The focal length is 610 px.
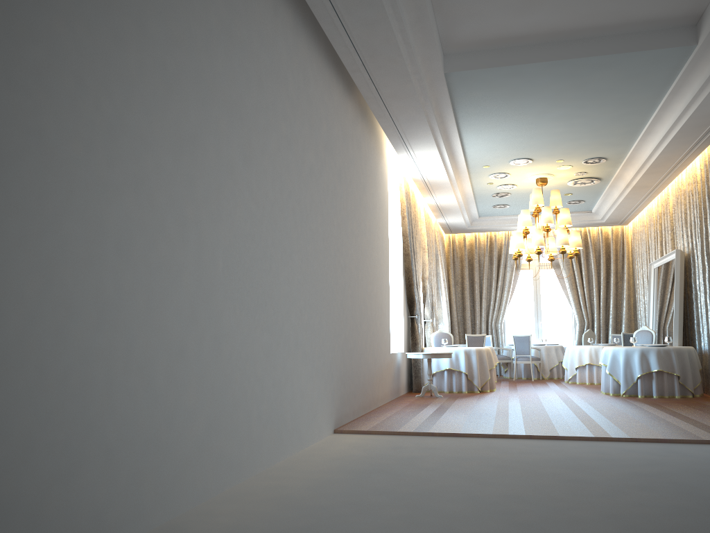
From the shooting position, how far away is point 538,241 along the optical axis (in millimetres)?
11924

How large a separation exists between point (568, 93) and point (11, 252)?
25.4 feet

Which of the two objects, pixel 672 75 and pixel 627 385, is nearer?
pixel 672 75

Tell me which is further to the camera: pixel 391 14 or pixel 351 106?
pixel 351 106

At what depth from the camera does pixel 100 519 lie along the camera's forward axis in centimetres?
291

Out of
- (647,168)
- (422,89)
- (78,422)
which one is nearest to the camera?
(78,422)

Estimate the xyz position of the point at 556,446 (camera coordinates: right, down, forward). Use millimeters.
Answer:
(1905, 1702, 5816)

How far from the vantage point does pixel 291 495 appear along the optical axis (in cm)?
402

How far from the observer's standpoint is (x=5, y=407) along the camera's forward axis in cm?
239

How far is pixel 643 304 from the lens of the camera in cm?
1555

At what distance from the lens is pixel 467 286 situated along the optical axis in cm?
1760

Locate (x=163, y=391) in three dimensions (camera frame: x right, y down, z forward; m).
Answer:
(-1.08, 0.70, 3.47)

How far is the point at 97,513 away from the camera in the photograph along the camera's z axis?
2.89m

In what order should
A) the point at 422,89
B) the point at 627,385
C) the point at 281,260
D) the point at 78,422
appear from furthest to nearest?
the point at 627,385
the point at 422,89
the point at 281,260
the point at 78,422

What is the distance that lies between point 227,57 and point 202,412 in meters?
2.51

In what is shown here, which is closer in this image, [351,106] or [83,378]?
[83,378]

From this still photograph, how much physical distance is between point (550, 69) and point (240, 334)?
5.46 m

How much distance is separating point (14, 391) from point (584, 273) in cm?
1637

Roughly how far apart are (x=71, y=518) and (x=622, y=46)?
24.2 feet

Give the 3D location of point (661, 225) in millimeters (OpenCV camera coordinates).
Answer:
(6788, -899, 13635)

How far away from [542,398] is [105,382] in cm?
871

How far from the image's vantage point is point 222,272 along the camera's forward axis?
426 cm

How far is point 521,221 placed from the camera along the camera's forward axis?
1241 cm
